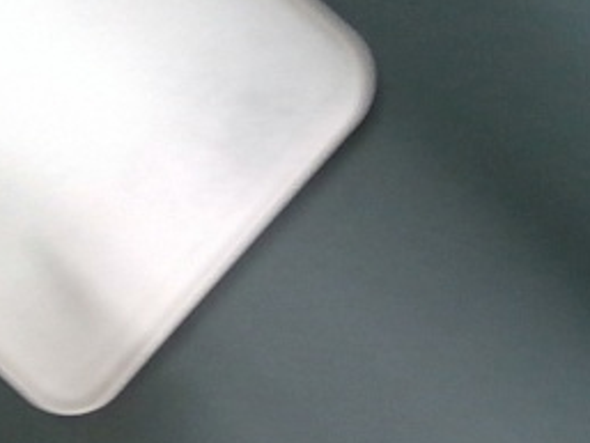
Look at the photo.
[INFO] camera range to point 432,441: 489 millimetres.
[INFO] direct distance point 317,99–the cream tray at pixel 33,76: 161 millimetres.
